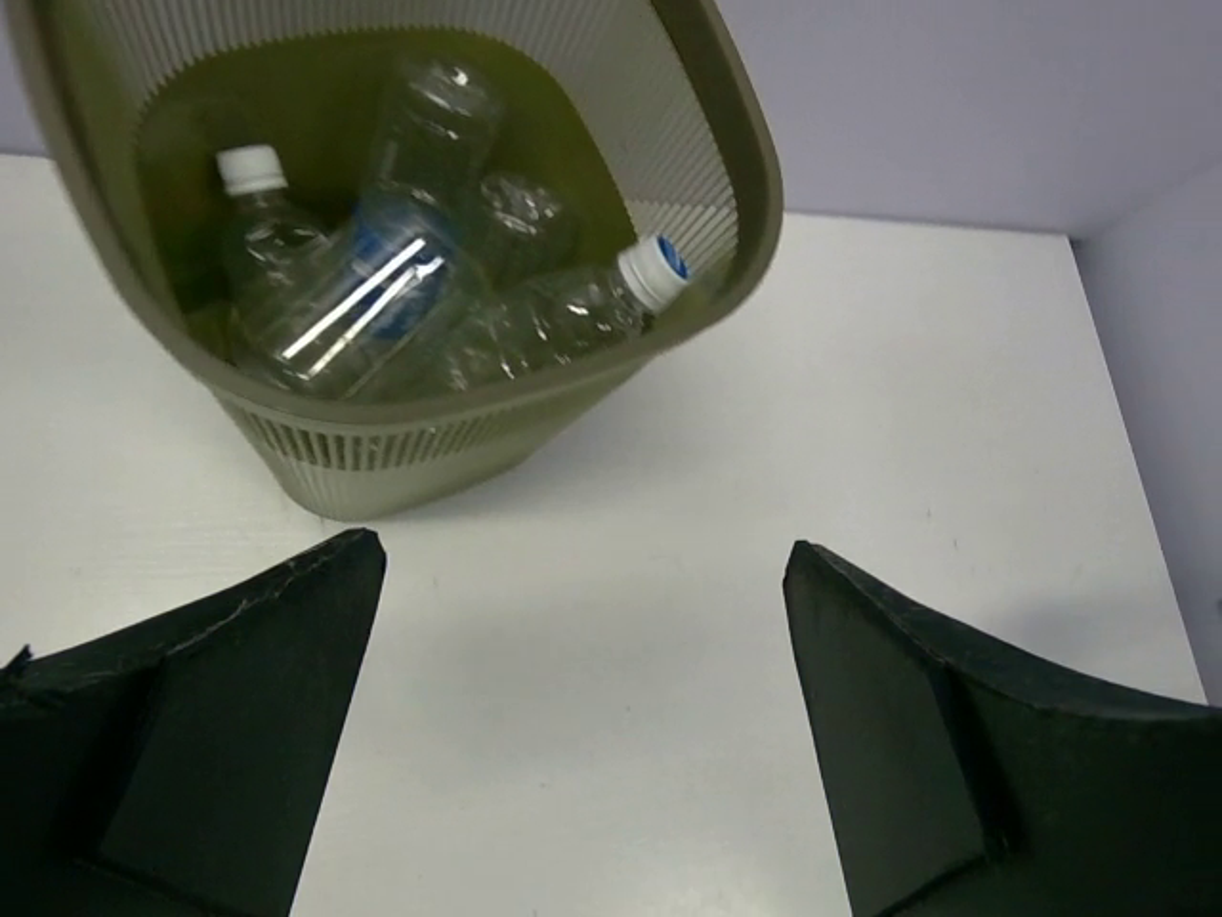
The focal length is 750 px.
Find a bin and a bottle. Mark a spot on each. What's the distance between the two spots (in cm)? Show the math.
Bin: pixel (652, 77), depth: about 35.1 cm
Bottle: pixel (562, 316), depth: about 38.3 cm
Gap across the image: about 11.5 cm
Depth gap = 38.3 - 35.1 = 3.2 cm
Straight-line distance = sqrt(gap across the image^2 + depth gap^2) = sqrt(11.5^2 + 3.2^2) = 11.9 cm
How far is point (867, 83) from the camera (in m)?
0.550
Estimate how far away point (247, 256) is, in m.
0.414
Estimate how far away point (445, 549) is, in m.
0.523
